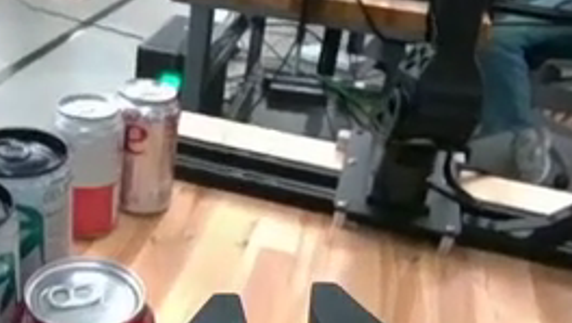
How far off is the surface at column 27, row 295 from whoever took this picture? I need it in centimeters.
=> 29.5 centimeters, roughly.
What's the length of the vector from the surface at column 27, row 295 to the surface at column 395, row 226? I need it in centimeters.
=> Estimated: 49.8 centimeters.
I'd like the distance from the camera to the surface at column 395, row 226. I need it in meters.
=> Close to 0.740 meters.
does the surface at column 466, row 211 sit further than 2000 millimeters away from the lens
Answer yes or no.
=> No
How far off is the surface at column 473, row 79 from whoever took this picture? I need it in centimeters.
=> Roughly 67.9 centimeters from the viewpoint.
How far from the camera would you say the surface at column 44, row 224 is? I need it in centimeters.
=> The depth is 34.1 centimeters.
